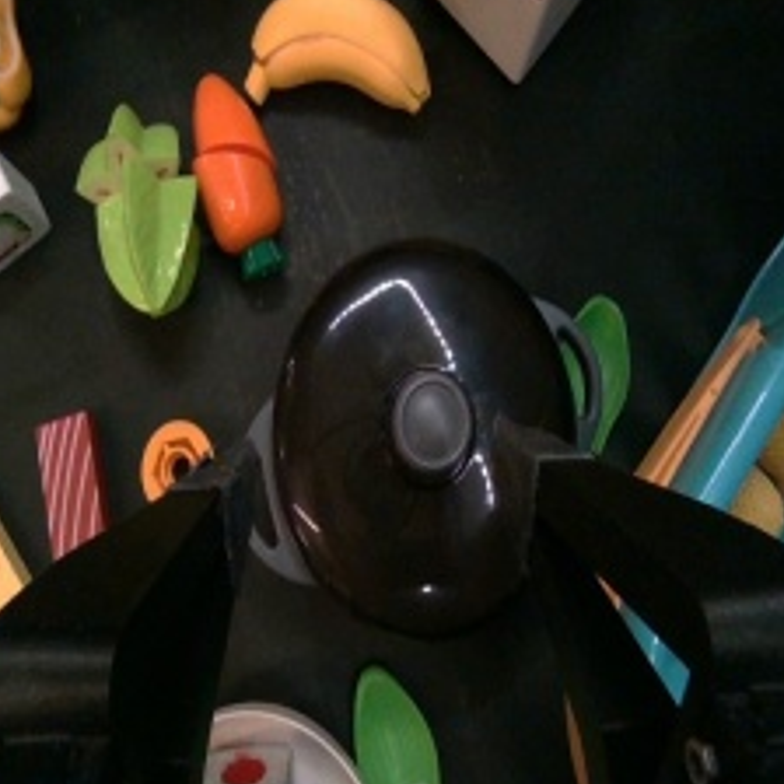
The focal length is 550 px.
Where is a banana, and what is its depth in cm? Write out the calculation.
Pixel: (327, 29)
Endpoints: (252, 39), (419, 47)
Size in the image = sqrt((419 - 252)^2 + (47 - 39)^2) = 167 px
Actual size: about 8.4 cm
Depth = focal length * actual size / size in the image = 550 * 8.4 / 167 = 27.7 cm
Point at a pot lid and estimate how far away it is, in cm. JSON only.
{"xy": [393, 491], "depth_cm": 19.0}
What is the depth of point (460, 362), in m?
0.19
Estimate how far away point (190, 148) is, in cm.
28.5
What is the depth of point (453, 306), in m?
0.20
